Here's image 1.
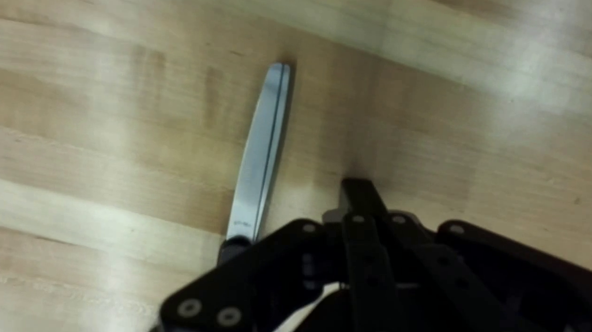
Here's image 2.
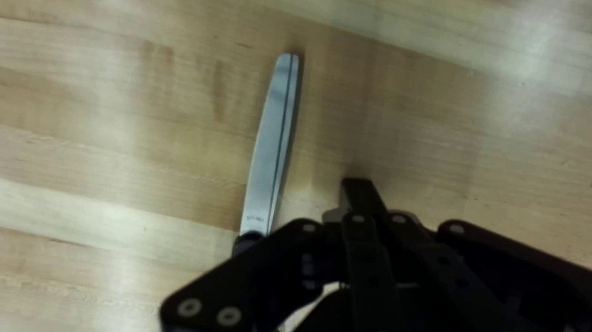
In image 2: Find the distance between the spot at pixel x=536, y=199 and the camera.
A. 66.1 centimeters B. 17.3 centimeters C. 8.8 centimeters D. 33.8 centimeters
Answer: B.
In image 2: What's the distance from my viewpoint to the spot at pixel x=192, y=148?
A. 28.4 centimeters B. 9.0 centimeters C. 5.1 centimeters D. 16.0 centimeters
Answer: D.
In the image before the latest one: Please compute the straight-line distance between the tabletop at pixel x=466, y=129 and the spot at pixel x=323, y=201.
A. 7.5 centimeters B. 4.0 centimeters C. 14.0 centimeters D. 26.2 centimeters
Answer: A.
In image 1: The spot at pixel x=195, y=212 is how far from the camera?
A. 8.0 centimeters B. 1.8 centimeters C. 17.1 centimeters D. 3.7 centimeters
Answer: C.
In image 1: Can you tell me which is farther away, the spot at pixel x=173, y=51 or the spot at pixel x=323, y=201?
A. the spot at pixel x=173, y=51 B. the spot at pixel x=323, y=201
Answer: B.
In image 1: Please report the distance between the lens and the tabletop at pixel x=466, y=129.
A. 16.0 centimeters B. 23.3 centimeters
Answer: A.
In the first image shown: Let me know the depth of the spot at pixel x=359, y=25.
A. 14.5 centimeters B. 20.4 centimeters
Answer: A.
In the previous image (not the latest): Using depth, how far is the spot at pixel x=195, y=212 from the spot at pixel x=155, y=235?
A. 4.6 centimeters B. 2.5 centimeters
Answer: B.
